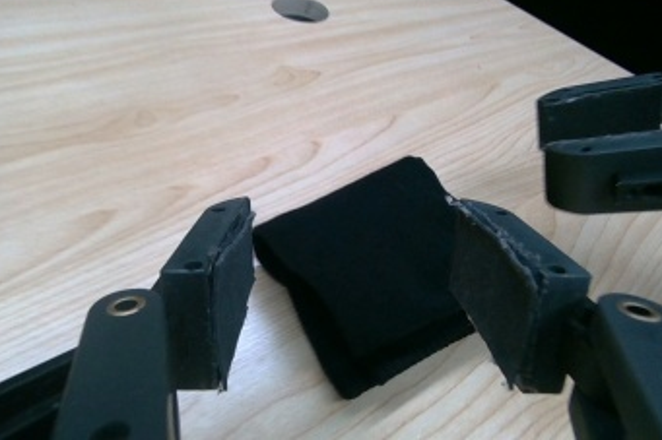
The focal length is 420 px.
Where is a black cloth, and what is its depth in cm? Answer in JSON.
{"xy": [356, 251], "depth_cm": 15.8}
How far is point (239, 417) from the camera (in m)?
0.146
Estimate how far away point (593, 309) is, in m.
0.065
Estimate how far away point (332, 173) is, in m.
0.234
